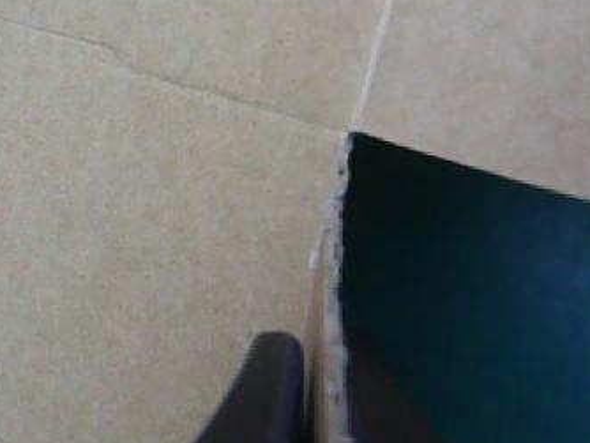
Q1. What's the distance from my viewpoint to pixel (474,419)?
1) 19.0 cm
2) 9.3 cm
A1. 1

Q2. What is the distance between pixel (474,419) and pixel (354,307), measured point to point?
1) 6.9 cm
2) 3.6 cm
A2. 2

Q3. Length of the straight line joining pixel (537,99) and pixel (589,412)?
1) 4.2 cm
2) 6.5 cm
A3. 2

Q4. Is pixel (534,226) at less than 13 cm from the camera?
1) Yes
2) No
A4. 2

